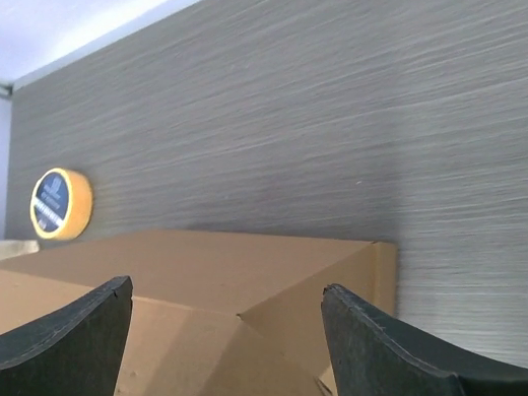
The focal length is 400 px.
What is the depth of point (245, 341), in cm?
16.6
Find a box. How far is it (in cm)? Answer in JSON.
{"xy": [225, 387], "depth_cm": 15.7}
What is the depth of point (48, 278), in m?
0.252
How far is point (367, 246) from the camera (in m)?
0.304
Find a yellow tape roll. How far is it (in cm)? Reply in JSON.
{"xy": [61, 199], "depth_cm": 58.3}
